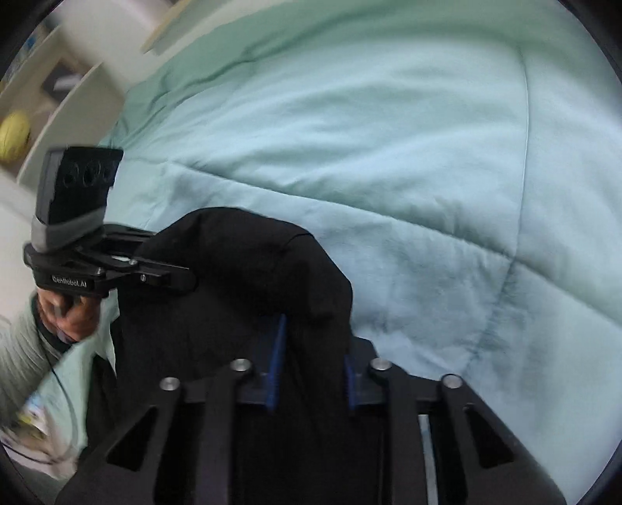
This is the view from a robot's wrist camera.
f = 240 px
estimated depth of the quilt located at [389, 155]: 14 cm
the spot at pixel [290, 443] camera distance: 9 cm
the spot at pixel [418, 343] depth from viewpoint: 10 cm
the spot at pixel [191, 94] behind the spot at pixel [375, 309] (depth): 24 cm
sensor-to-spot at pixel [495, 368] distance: 8 cm
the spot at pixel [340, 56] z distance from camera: 19 cm
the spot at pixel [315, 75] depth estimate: 20 cm
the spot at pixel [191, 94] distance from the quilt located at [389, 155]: 46 cm
